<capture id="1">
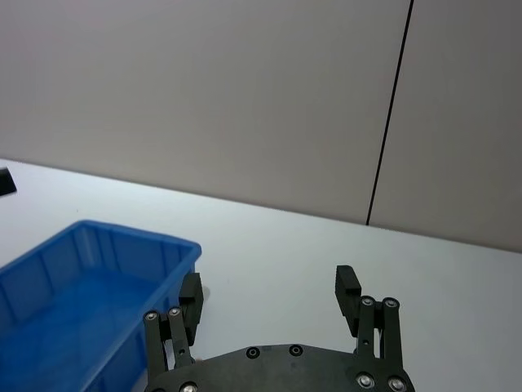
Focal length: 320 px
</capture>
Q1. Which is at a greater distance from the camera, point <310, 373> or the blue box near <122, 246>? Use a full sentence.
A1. Checking point <310, 373> against the blue box near <122, 246>, the farther from the camera turns out to be the blue box near <122, 246>.

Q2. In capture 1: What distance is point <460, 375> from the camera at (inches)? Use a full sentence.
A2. Point <460, 375> lies at roughly 12.4 inches from the camera.

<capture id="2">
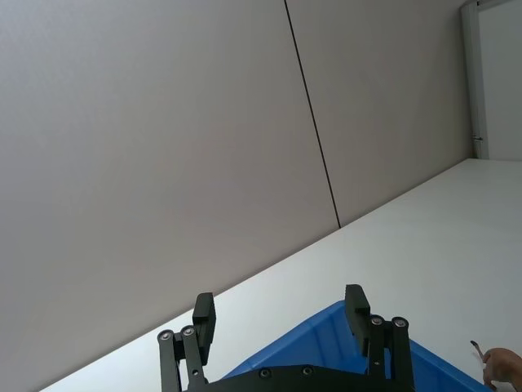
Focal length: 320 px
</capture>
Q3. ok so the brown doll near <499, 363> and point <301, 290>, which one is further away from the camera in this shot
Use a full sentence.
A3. From the camera's viewpoint, the farther of the brown doll near <499, 363> and point <301, 290> is point <301, 290>.

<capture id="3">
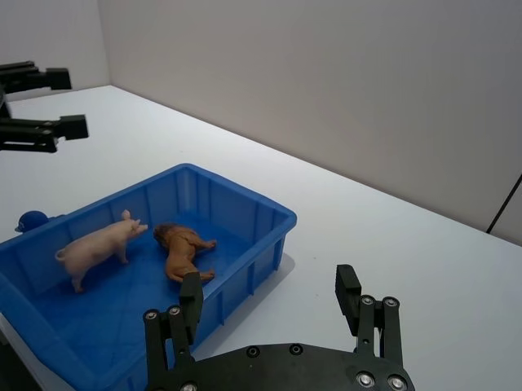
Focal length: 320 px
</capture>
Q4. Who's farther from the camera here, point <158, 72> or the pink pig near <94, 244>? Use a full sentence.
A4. Comparing the pink pig near <94, 244> and point <158, 72>, the more distant object is point <158, 72>.

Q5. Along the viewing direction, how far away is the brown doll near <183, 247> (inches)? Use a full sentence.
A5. The brown doll near <183, 247> sits 13.8 inches from the camera.

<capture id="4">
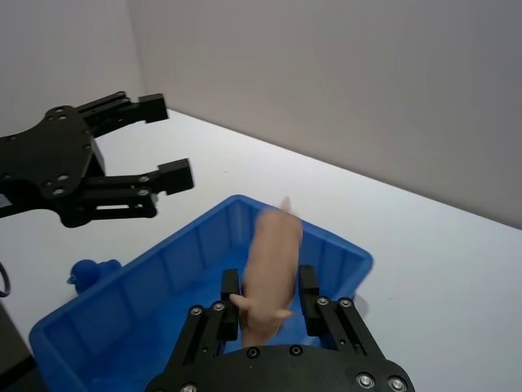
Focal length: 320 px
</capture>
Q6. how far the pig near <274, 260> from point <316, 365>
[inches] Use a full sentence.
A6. The distance from the pig near <274, 260> to point <316, 365> is 2.6 inches.

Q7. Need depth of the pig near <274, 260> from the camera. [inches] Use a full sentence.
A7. The pig near <274, 260> is at a depth of 6.5 inches.

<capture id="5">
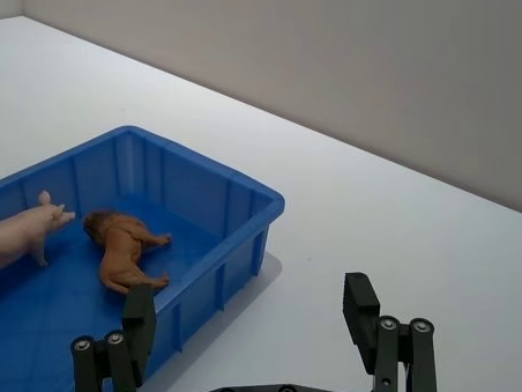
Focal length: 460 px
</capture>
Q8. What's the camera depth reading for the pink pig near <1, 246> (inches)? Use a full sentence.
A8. From the viewpoint of this photo, the pink pig near <1, 246> is 12.4 inches away.

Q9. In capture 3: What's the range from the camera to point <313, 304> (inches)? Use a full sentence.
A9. Point <313, 304> lies at roughly 13.5 inches from the camera.

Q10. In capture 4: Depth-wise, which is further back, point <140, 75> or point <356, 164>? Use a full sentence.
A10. Of point <140, 75> and point <356, 164>, the one with the larger depth is point <140, 75>.

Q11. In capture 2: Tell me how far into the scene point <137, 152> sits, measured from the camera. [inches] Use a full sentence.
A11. Looking through the camera, point <137, 152> is about 18.4 inches away.

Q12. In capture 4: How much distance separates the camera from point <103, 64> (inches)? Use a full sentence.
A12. Looking through the camera, point <103, 64> is about 30.3 inches away.

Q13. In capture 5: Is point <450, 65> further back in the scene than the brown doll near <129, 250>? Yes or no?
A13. Yes.

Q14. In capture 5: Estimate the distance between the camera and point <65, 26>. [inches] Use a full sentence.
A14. The camera sees point <65, 26> at a depth of 33.0 inches.

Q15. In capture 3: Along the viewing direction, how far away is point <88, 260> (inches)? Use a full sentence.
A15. The z-distance from the camera to point <88, 260> is 12.3 inches.

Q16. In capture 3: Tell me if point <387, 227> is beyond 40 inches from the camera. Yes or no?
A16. No.

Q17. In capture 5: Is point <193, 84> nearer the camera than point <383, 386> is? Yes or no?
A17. No.

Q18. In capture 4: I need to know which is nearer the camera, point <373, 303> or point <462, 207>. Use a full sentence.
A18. When point <373, 303> and point <462, 207> are compared by distance to the camera, the closer is point <373, 303>.

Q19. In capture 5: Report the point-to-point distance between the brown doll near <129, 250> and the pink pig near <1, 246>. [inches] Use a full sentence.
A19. The straight-line distance between the brown doll near <129, 250> and the pink pig near <1, 246> is 3.5 inches.

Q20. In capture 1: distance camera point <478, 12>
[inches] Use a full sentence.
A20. The scene depth at point <478, 12> is 15.8 inches.

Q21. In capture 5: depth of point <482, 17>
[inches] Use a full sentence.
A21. The distance from the camera to point <482, 17> comes out to 17.7 inches.

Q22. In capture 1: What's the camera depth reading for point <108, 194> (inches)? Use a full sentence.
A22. The depth of point <108, 194> is 25.3 inches.

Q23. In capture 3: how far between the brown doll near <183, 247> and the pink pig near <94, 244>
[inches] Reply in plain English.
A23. Straight-line distance, the brown doll near <183, 247> to the pink pig near <94, 244>: 3.5 inches.

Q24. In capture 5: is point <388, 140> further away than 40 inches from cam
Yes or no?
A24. No.

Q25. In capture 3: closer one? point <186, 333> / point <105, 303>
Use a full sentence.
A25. In the comparison between point <186, 333> and point <105, 303>, the closer to the camera is point <186, 333>.

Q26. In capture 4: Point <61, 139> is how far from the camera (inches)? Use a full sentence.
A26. Point <61, 139> sits 7.4 inches from the camera.

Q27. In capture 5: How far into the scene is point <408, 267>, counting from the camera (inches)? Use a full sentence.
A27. The estimated depth of point <408, 267> from the camera is 16.4 inches.

